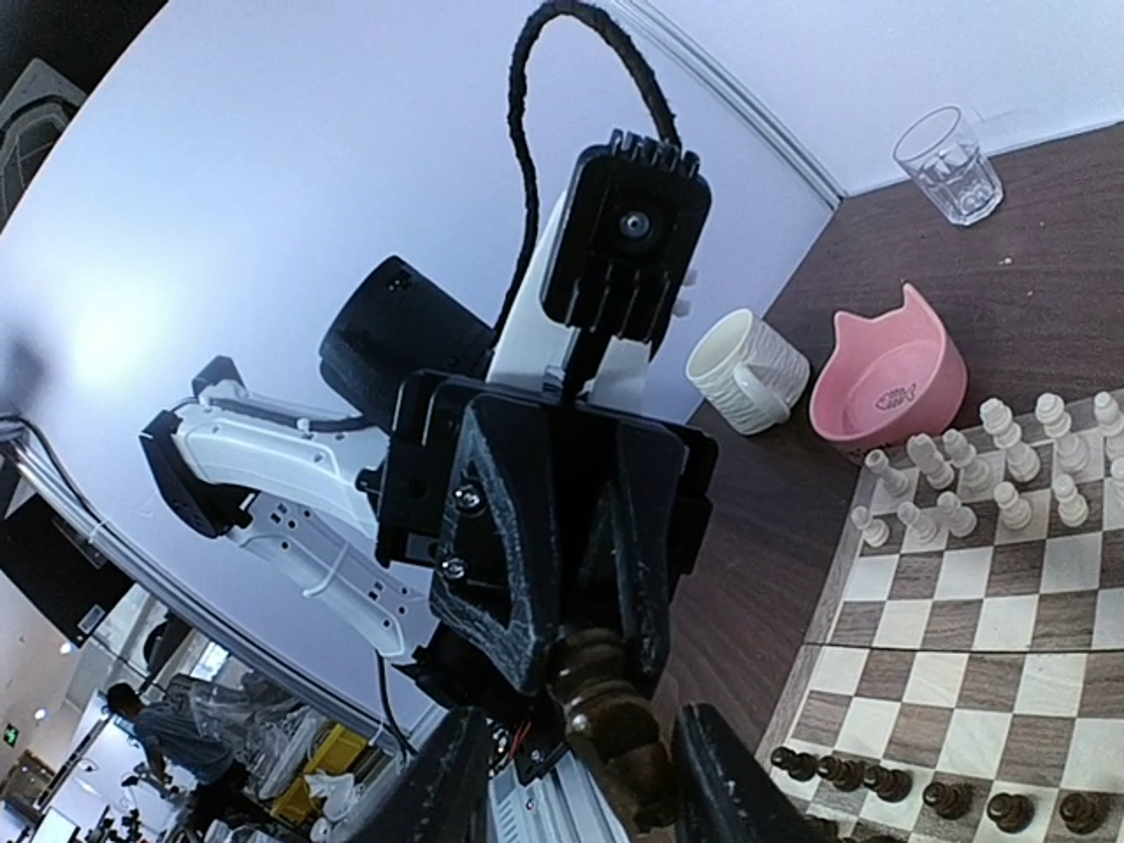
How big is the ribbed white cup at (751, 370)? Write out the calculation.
True span ~ 9.3 cm
Edges: (715, 407), (783, 339)
Span in pixels = sqrt((783 - 715)**2 + (407 - 339)**2) = 96 px
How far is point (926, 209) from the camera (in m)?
0.542
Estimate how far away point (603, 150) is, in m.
0.137
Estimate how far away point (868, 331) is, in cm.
44.4
